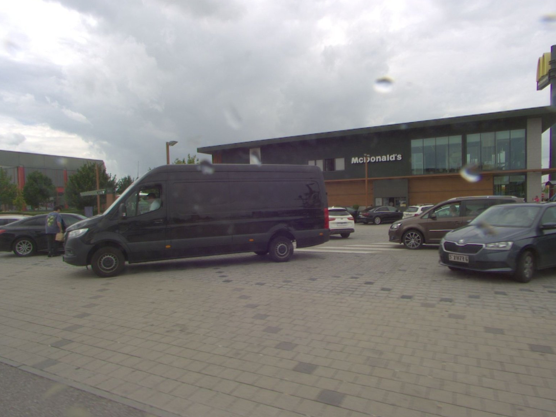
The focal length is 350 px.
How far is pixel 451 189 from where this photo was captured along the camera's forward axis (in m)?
36.1

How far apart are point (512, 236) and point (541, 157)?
3340 cm

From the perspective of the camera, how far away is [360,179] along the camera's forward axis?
127 feet

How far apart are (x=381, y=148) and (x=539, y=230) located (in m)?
33.8

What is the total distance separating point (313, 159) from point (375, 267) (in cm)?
3547

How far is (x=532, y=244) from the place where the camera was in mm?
6474

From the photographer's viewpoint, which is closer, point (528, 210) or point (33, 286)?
point (33, 286)

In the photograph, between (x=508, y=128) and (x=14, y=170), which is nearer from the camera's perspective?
(x=508, y=128)

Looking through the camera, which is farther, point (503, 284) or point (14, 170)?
point (14, 170)

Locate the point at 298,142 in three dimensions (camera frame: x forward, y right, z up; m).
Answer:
(42.75, 2.50, 7.71)

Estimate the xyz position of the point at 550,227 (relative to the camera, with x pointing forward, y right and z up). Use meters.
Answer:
(6.70, 5.19, -0.34)

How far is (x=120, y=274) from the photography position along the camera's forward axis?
8362 millimetres

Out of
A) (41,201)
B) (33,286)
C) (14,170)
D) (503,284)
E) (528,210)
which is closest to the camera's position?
(503,284)

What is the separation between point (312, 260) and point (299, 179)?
7.25ft

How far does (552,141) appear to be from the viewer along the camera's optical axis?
1765 inches

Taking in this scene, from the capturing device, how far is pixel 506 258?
6335mm

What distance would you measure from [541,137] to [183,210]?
36.3 m

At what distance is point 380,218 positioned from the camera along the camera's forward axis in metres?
28.4

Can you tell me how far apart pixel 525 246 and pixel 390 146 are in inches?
1341

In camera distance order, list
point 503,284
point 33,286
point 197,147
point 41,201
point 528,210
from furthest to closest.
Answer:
point 41,201 > point 197,147 > point 528,210 > point 33,286 > point 503,284

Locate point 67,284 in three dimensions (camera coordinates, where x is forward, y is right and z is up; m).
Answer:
(7.33, -4.37, -1.52)

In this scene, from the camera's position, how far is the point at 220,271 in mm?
8415

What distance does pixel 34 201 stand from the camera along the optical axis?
205 feet
